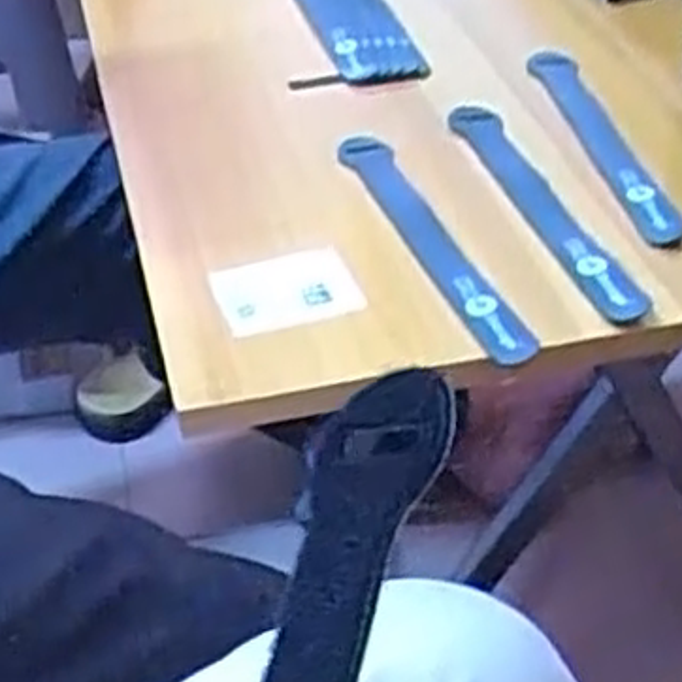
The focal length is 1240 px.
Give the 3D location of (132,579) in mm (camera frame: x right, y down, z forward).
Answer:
(-120, 137, 703)

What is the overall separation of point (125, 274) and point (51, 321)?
0.07 meters

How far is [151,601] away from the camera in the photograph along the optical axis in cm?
70.8

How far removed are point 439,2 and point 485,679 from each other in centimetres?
71.1

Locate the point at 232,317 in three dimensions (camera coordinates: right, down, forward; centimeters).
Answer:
(-4.7, -1.0, 53.5)

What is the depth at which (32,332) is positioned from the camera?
1.00m

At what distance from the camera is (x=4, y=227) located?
0.96 m

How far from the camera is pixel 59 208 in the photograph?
3.263ft

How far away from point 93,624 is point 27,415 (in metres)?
0.62

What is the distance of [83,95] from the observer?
198.1cm

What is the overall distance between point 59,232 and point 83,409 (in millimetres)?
290

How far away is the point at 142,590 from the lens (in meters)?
0.70

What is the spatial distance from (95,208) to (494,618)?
639 millimetres

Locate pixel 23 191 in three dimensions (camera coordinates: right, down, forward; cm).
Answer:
(-24.8, -11.6, 97.7)

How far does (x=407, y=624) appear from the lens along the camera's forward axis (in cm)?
43.7

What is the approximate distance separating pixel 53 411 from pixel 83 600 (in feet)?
2.06

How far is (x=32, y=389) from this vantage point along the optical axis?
1.26 m

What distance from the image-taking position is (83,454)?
48.24 inches
